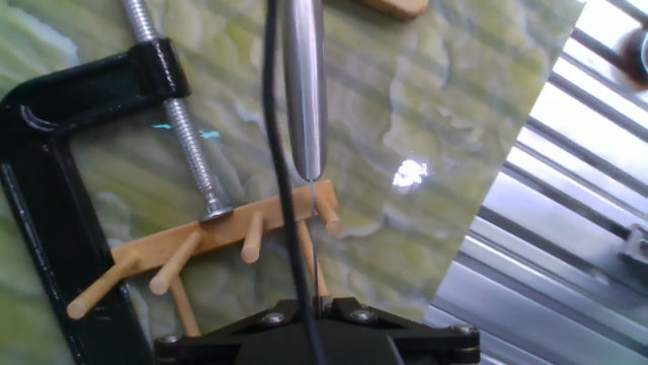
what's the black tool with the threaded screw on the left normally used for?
holding things tightly in place

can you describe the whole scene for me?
a wooden rack with pegs sits on a shiny green marbled surface, with a black clamp beside it on the left. a black cable and a silver metal piece run down the middle towards a black gripper at the bottom edge. grooved silver metal rails fill the right side.

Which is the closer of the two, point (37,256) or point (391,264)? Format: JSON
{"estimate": "point (37,256)"}

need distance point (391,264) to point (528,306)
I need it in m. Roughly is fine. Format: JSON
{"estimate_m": 0.12}

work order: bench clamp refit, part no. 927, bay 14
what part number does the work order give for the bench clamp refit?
the part number is 927.

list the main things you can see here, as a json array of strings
["black c-clamp", "wooden rack with pegs", "silver metal rod or handle", "black cable", "black gripper", "green marbled surface", "silver metal rails"]

